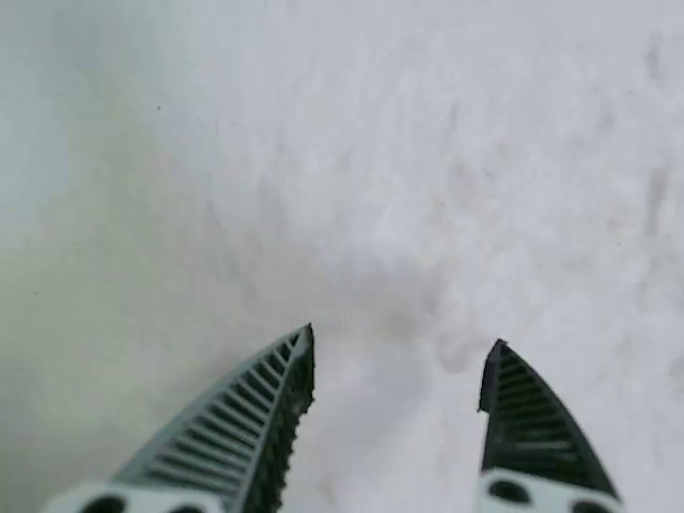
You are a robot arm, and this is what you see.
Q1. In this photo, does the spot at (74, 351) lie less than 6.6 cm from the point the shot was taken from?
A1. nope

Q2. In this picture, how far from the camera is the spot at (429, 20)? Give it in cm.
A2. Around 14 cm.

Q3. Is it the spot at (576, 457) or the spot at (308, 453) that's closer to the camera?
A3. The spot at (576, 457) is nearer the lens.

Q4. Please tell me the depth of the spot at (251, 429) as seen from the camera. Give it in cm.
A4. Roughly 9 cm from the viewpoint.

